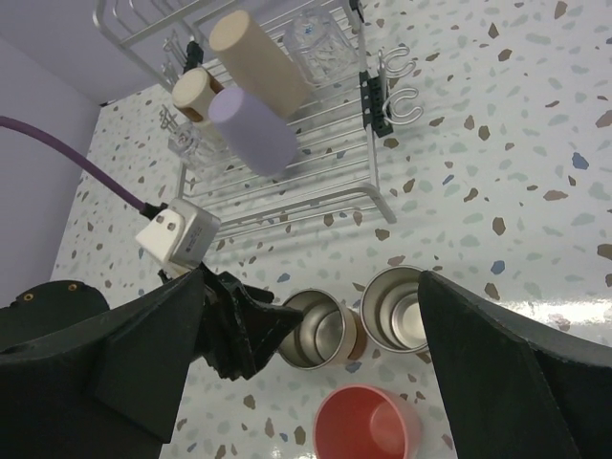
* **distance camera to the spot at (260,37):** 450 mm
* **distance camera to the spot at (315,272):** 478 mm
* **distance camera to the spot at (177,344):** 122 mm
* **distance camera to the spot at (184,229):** 260 mm
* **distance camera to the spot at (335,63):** 460 mm
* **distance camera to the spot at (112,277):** 656 mm
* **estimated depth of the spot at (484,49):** 480 mm
